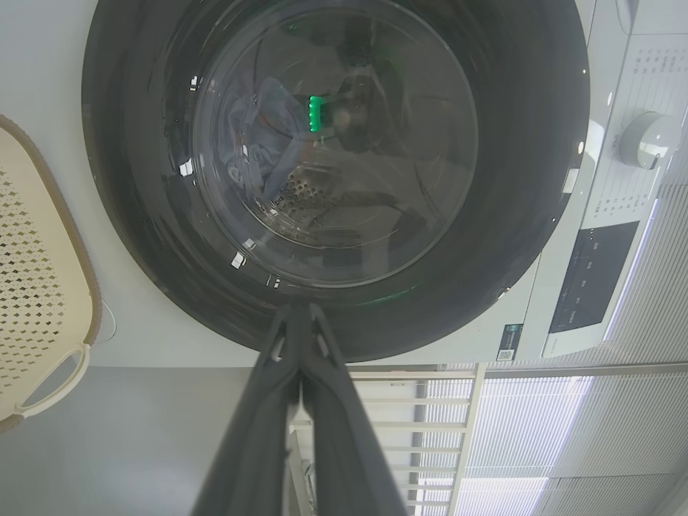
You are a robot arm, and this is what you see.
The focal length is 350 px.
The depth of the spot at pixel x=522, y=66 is 12.8 inches.
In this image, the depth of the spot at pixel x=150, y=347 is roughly 20.2 inches.
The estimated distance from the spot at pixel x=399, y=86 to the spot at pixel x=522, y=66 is 4.6 inches.
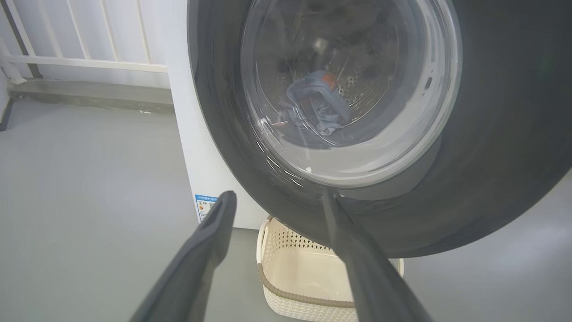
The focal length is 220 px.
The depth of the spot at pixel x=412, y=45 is 15.1 inches.
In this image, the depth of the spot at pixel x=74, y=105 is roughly 49.2 inches.
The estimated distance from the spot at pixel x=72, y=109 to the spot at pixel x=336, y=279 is 66.6 inches.
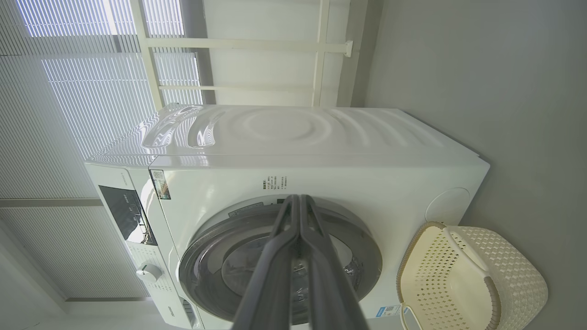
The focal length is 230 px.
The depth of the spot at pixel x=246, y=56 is 47.0 inches.
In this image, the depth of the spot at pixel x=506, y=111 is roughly 17.9 inches.
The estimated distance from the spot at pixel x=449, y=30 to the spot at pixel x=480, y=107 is 10.4 inches.
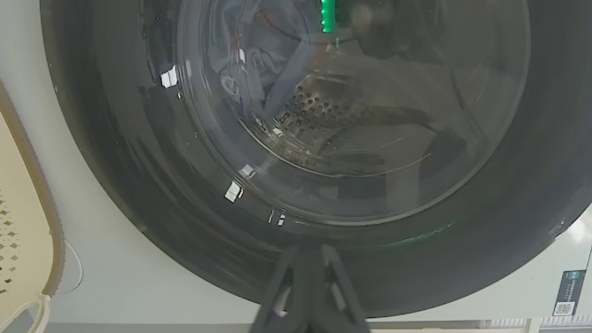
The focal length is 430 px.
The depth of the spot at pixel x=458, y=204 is 15.8 inches.
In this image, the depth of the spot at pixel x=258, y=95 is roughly 19.3 inches.
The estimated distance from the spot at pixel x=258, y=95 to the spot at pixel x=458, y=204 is 9.6 inches.
